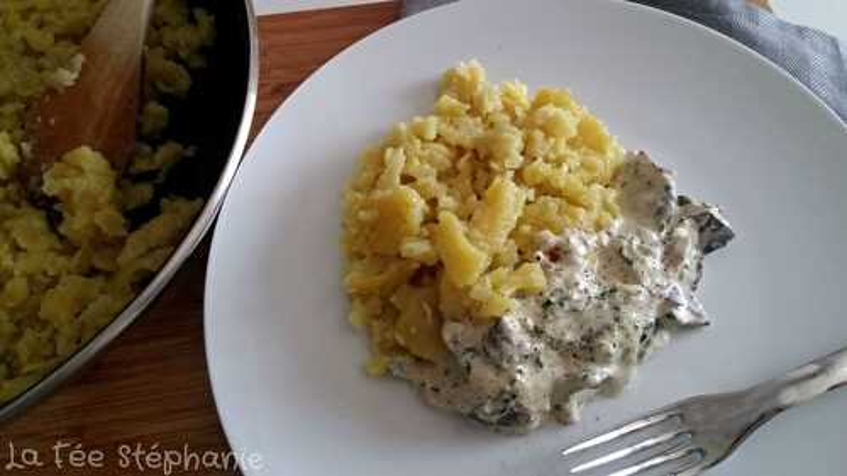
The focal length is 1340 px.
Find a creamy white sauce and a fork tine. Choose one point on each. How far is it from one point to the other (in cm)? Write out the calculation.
Creamy white sauce: at (581, 312), depth ≈ 51.9 cm
Fork tine: at (632, 451), depth ≈ 50.5 cm
Difference across the image ≈ 5.5 cm
Depth difference = 51.9 - 50.5 = 1.4 cm
Total distance = √(difference across the image² + depth difference²) = √(5.5² + 1.4²) = 5.7 cm
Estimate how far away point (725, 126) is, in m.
0.598
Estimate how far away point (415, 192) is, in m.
0.538
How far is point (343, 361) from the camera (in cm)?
53.4
